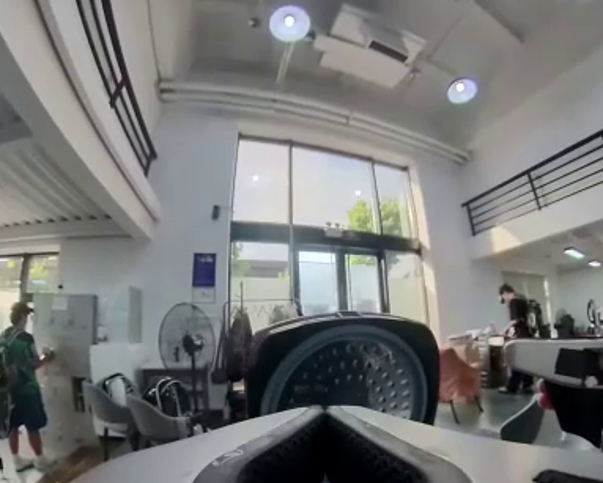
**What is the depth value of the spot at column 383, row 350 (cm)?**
27 cm or so.

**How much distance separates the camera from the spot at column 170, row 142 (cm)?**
It's roughly 344 cm from the lens.

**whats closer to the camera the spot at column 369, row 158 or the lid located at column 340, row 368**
The lid located at column 340, row 368 is closer.

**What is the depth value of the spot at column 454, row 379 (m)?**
It's 1.92 m away.

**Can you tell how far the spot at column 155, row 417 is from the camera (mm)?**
Roughly 1028 mm from the viewpoint.

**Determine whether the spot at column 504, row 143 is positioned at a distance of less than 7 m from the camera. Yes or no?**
yes

